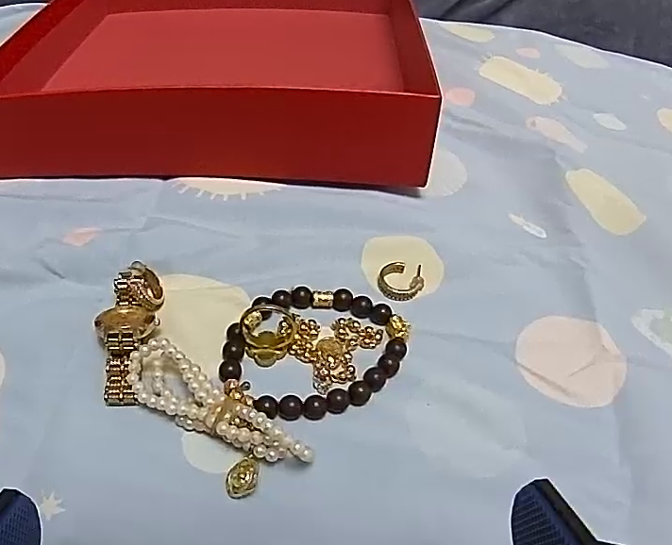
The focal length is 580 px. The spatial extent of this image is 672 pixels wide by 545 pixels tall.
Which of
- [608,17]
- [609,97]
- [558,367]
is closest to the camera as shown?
[558,367]

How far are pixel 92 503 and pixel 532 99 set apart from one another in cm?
35.1

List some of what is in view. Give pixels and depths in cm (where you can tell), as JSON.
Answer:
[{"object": "pearl bracelet", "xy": [214, 409]}, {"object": "gold watch", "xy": [129, 334], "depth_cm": 19.4}, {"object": "empty red box", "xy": [195, 140], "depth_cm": 25.5}, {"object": "dark bead bracelet", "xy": [314, 407]}, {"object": "small gold earring", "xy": [400, 279], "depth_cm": 23.8}]

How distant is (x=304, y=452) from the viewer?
171mm

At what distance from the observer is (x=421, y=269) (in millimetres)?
243

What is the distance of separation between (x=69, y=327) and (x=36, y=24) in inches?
9.15

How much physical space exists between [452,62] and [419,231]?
0.20 metres

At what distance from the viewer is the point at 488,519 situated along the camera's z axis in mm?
168

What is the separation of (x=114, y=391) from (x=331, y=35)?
1.032ft

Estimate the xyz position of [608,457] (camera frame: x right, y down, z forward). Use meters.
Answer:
(0.100, 0.064, 0.186)

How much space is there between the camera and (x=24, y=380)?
0.18 m

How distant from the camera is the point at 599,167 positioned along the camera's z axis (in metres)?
0.31

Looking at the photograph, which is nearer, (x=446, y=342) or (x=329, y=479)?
(x=329, y=479)

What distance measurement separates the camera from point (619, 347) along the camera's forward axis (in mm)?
223

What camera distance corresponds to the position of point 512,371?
0.21 m

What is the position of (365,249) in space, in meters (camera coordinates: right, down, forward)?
(0.013, -0.010, 0.248)

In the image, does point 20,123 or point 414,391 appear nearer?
point 414,391

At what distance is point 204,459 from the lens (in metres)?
0.17
